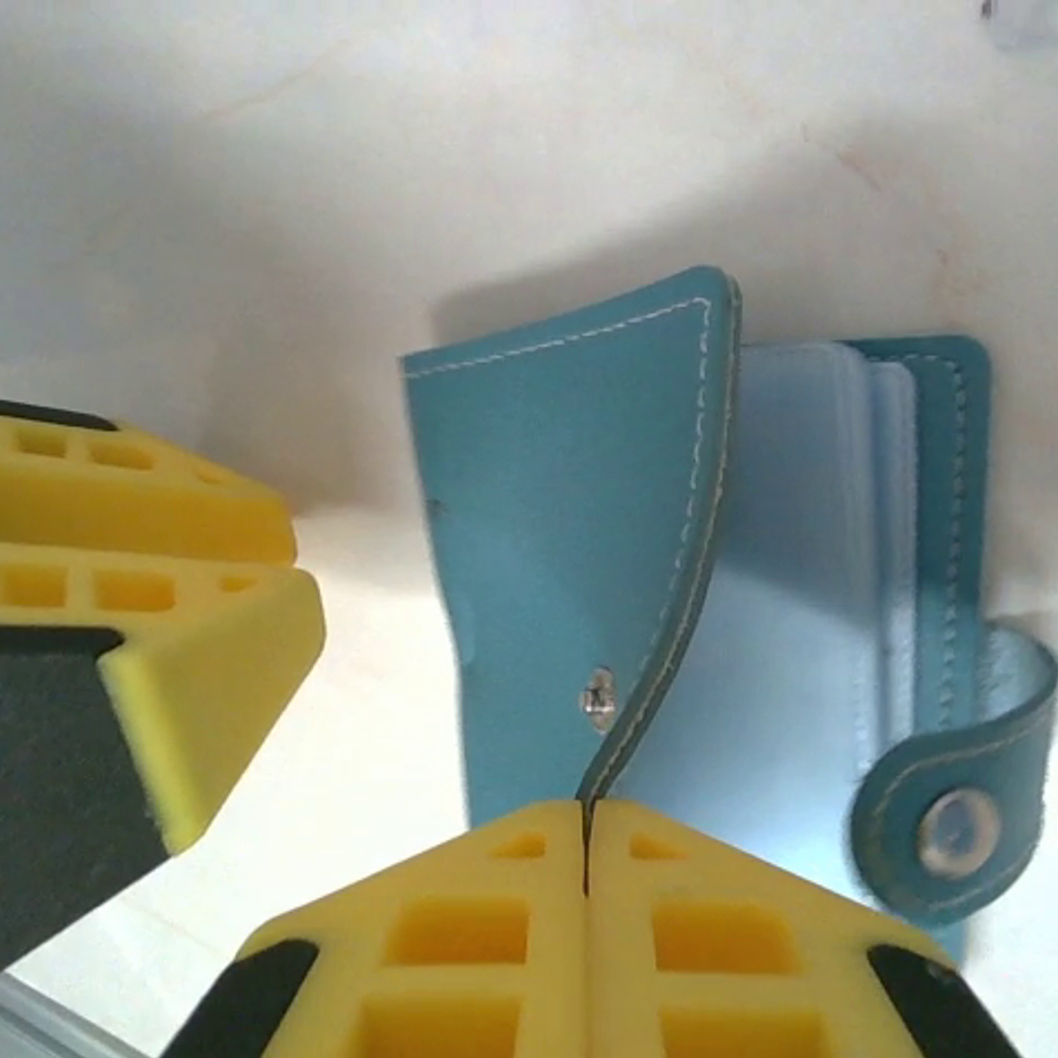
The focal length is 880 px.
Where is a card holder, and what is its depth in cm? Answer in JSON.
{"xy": [585, 438], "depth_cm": 12.3}
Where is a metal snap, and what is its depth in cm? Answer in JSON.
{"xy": [961, 832], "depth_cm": 11.1}
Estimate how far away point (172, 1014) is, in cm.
24.0
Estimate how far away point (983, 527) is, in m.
0.121
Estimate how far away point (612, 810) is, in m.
0.087
